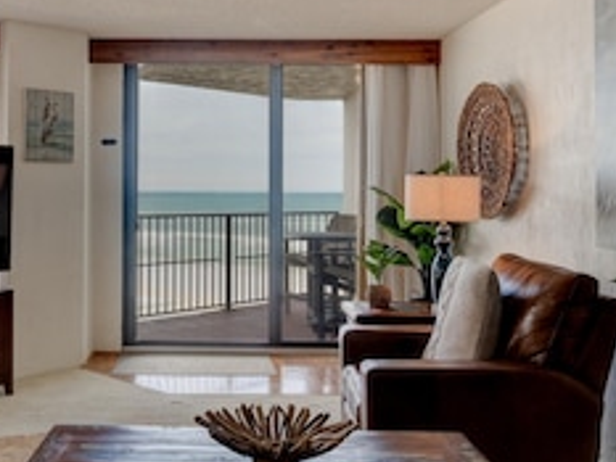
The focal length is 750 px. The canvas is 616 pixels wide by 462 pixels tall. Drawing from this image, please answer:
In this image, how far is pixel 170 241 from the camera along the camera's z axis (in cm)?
666

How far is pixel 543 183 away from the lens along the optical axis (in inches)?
162

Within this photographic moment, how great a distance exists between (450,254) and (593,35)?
1.81m

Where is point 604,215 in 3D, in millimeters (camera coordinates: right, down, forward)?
(1225, -82, 3447)

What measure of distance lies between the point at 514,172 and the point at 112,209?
2.88m

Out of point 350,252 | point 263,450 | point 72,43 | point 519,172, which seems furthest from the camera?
point 350,252

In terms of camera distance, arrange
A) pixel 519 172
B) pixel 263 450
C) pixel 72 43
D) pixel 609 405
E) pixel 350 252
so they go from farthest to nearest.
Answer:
pixel 350 252, pixel 72 43, pixel 519 172, pixel 609 405, pixel 263 450

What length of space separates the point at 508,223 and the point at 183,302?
3.33 metres

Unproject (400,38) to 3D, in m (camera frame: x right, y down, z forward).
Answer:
(0.65, -1.44, 5.64)

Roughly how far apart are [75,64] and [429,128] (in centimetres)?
265

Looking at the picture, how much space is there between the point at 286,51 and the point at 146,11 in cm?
135

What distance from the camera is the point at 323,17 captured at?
4867 millimetres

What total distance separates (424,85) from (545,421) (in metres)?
3.23

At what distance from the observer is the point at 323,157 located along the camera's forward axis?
238 inches

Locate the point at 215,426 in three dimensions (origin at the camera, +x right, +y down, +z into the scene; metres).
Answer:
(-0.26, 0.53, 2.08)

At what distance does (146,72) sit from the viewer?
5.74m

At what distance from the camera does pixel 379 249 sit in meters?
5.24

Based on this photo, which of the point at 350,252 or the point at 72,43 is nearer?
the point at 72,43

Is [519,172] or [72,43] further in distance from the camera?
[72,43]

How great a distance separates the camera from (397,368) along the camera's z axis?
301 centimetres

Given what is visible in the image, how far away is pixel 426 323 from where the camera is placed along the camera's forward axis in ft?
13.6

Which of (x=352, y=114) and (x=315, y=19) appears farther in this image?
(x=352, y=114)

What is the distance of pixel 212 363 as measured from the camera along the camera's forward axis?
217 inches
